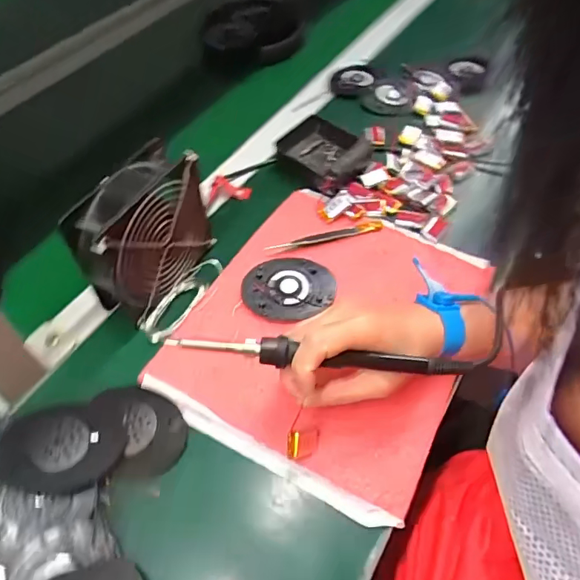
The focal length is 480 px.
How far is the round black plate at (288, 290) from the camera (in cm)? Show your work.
Edge pixels: (240, 290), (336, 290)
Actual span across the view ~ 9.0 cm
Span in the image = 336 - 240 = 96 px
Distance = focal length * actual span / span in the image = 480 * 9.0 / 96 = 45.0 cm
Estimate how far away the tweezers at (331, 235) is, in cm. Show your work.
Edge pixels: (266, 250), (380, 221)
Actual span across the view ~ 12.2 cm
Span in the image = sqrt((380 - 266)**2 + (250 - 221)**2) = 118 px
Distance = focal length * actual span / span in the image = 480 * 12.2 / 118 = 49.6 cm
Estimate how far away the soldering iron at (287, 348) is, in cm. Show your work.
Edge pixels: (167, 344), (443, 358)
Actual span across the view ~ 19.0 cm
Span in the image = sqrt((443 - 167)**2 + (358 - 344)**2) = 276 px
Distance = focal length * actual span / span in the image = 480 * 19.0 / 276 = 33.0 cm
